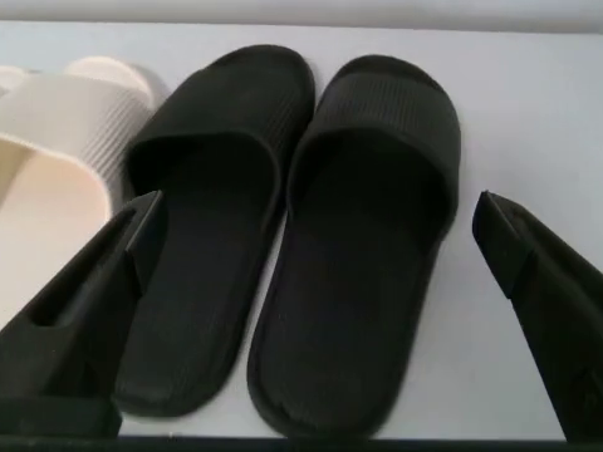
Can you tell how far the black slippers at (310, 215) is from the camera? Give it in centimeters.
The depth is 25.7 cm.
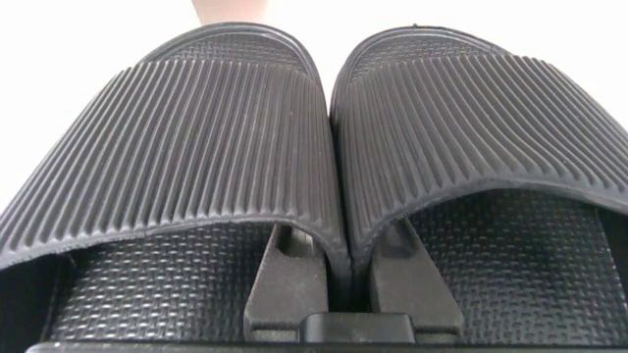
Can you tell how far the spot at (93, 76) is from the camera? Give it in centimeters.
The depth is 34.0 cm.
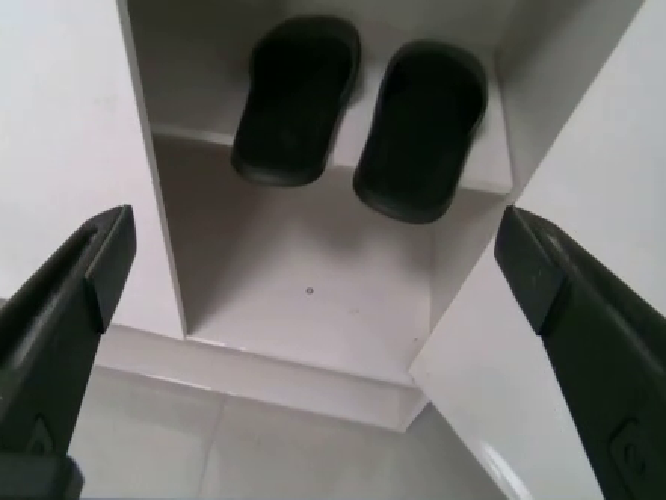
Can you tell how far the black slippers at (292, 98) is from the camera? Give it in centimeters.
The depth is 39.2 cm.
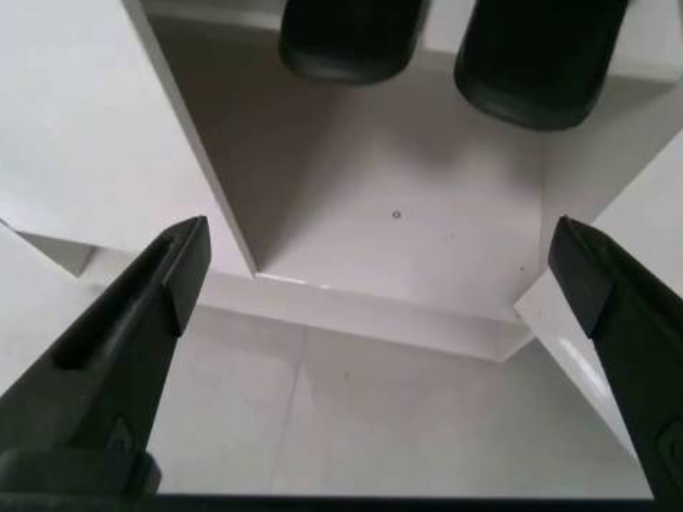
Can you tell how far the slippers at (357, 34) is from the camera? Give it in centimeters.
The depth is 24.2 cm.
